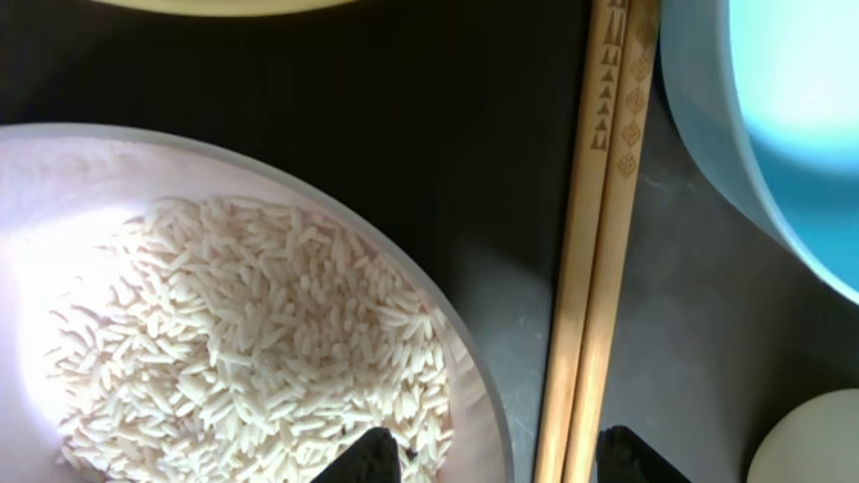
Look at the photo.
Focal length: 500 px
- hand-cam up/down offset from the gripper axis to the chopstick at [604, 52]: Up: 6.8 cm.
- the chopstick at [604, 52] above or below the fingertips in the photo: Above.
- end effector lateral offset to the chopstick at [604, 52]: Right: 2.5 cm.
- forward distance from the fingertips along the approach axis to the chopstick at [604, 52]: 5.0 cm.
